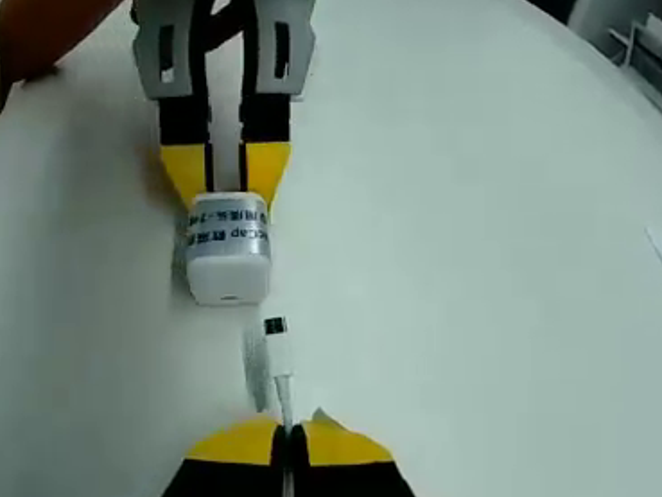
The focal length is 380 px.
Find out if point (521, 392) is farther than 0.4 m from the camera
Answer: no
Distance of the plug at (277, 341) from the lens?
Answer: It's roughly 0.142 m from the lens.
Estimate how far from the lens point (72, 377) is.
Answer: I'd estimate 0.131 m.
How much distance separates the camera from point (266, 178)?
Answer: I'd estimate 0.169 m.
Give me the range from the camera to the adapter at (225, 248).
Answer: Depth: 0.140 m.
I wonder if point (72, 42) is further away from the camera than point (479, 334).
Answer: yes
